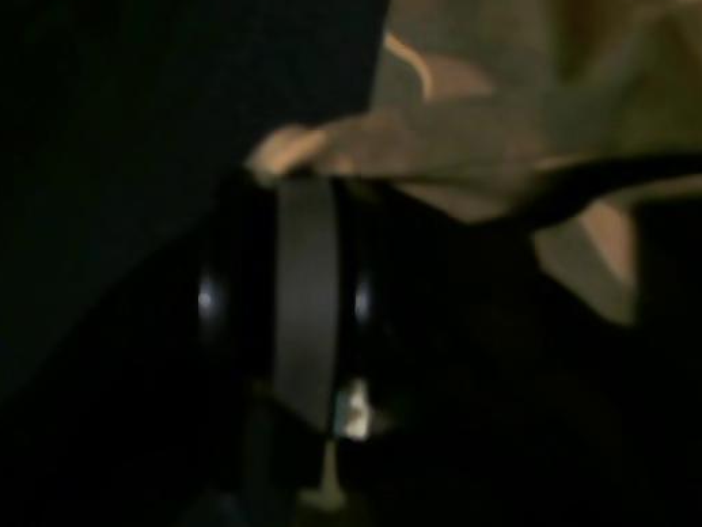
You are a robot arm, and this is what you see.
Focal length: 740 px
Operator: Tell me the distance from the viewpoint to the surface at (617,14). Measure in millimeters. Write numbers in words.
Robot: one hundred thirty-nine millimetres
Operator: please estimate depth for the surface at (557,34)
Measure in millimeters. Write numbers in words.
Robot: one hundred forty-three millimetres
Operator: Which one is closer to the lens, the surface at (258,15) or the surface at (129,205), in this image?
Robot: the surface at (258,15)
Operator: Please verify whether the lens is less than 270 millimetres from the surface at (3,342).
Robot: no
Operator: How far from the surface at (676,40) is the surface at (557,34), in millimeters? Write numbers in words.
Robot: twenty-two millimetres
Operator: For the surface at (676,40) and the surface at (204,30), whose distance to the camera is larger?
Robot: the surface at (204,30)
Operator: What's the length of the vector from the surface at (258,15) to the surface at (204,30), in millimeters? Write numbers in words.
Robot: twenty-nine millimetres
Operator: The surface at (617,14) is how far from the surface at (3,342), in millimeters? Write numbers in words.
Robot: three hundred nineteen millimetres
